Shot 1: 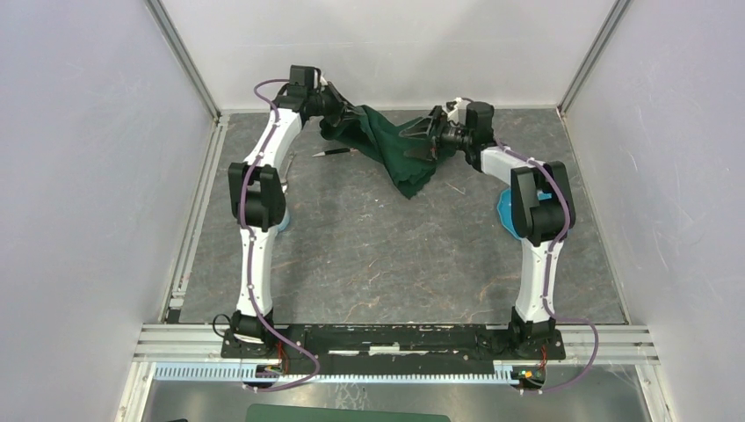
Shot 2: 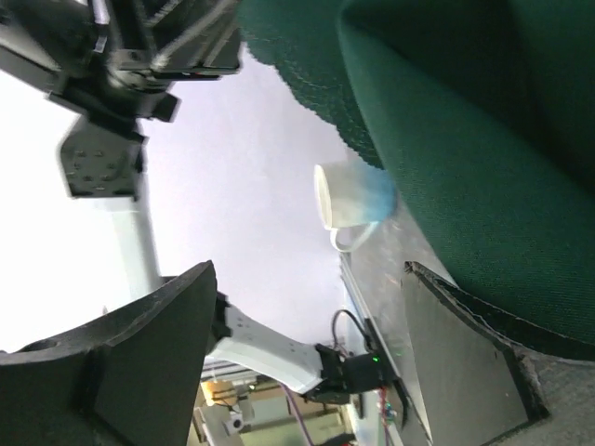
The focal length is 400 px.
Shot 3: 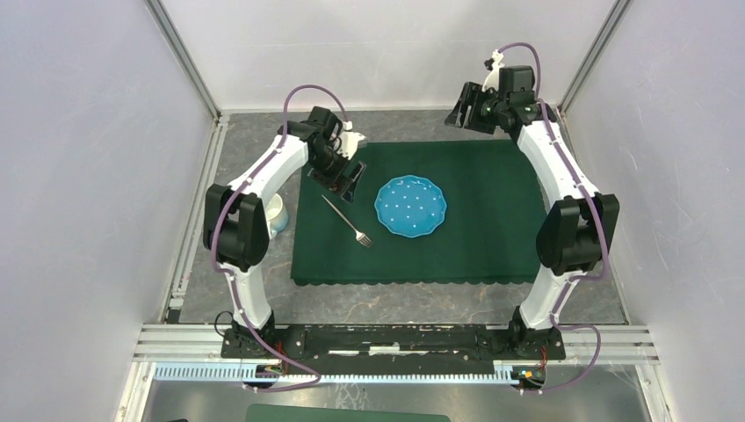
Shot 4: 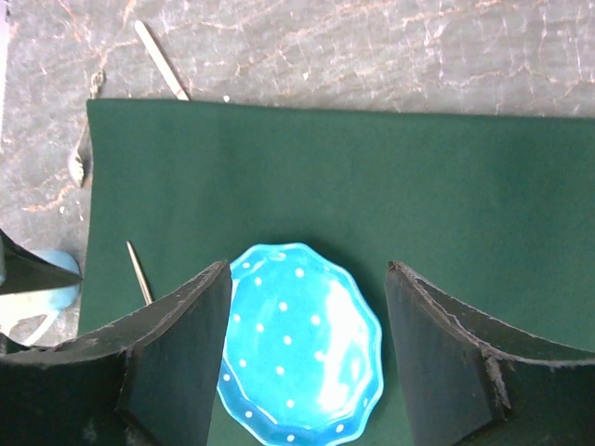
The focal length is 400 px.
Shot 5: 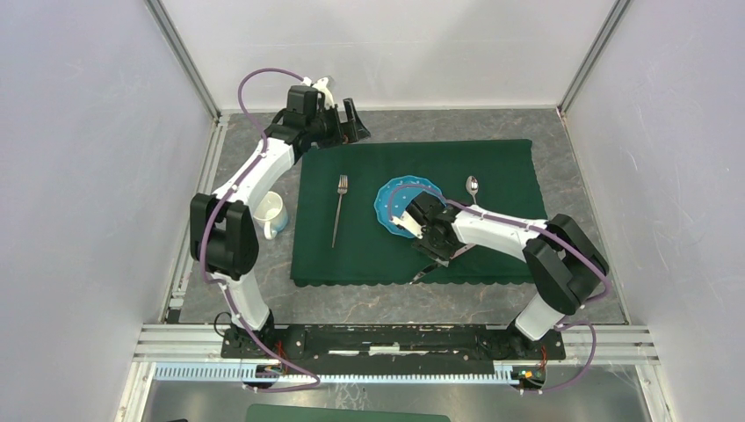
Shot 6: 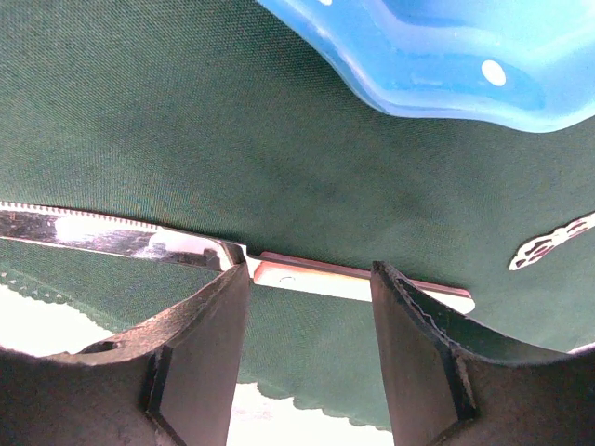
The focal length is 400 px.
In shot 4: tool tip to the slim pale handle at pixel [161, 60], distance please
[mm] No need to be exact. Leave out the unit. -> 427
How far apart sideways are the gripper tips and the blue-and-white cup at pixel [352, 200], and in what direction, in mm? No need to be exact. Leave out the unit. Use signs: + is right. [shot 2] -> 52
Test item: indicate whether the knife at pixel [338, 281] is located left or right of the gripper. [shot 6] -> right
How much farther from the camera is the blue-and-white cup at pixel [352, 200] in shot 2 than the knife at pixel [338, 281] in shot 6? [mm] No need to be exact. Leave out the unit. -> 335
